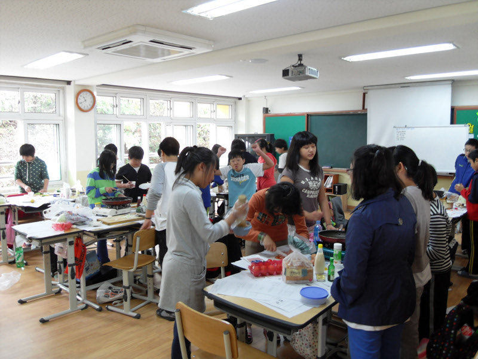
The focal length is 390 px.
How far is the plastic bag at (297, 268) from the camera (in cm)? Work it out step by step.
Edge pixels: (295, 249), (295, 283)
Physical size ≈ 20.7 cm
Apparent size = 283 − 249 = 34 px
Distance from the camera = focal length × physical size ÷ apparent size = 390 × 20.7 ÷ 34 = 237.4 cm
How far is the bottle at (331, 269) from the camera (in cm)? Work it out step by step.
Edge pixels: (331, 257), (330, 281)
Physical size ≈ 14.8 cm
Apparent size = √((331 − 330)² + (281 − 257)²) = 24 px
Distance from the camera = focal length × physical size ÷ apparent size = 390 × 14.8 ÷ 24 = 240.5 cm
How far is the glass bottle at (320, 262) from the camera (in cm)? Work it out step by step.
Edge pixels: (318, 244), (320, 281)
Physical size ≈ 23.0 cm
Apparent size = √((320 − 318)² + (281 − 244)²) = 37 px
Distance from the camera = focal length × physical size ÷ apparent size = 390 × 23.0 ÷ 37 = 242.4 cm
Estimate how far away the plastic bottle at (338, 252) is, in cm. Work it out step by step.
Edge pixels: (337, 242), (337, 264)
Physical size ≈ 14.8 cm
Apparent size = 264 − 242 = 22 px
Distance from the camera = focal length × physical size ÷ apparent size = 390 × 14.8 ÷ 22 = 262.4 cm
